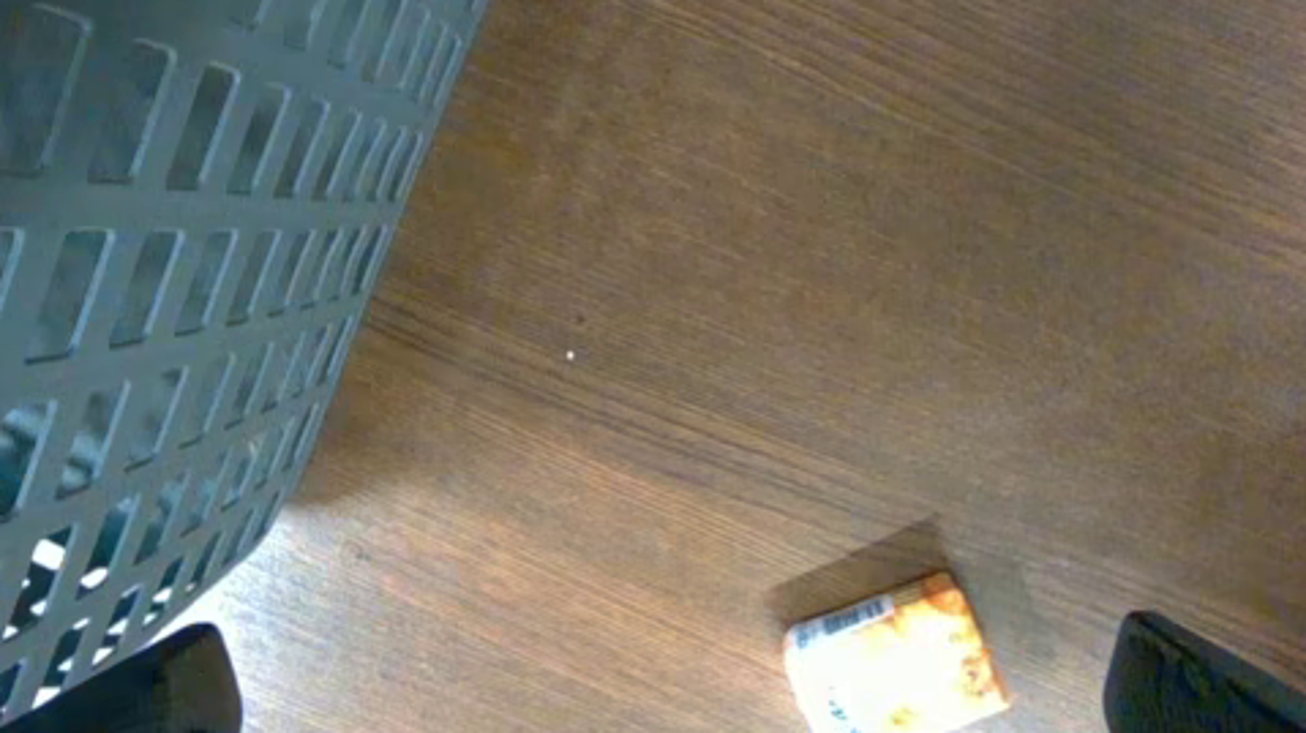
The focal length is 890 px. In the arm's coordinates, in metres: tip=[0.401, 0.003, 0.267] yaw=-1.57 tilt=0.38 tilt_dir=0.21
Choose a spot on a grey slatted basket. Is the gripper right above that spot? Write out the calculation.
Grey slatted basket: at (134, 53)
Going straight down, the gripper lands at: (733, 385)
Gap right in the image ≈ -0.099 m
Gap up in the image ≈ 0.081 m
Image right, in the arm's axes = (cos(yaw), sin(yaw)) = (cos(-1.57), sin(-1.57)) = (0.001, -1.000)
Image up, in the arm's axes = (-sin(yaw), cos(yaw)) = (1.000, 0.001)
Move = gap right · image right + gap up · image up = -0.099 · (0.001, -1.000) + 0.081 · (1.000, 0.001) = (0.081, 0.099) m
New position = tip + move = (0.401, 0.003) + (0.081, 0.099) = (0.482, 0.102) m
Length of the move = √(0.081² + 0.099²) = 0.128 m
Lined up (within 0.02 m)? 0.128 ≥ 0.02, so no
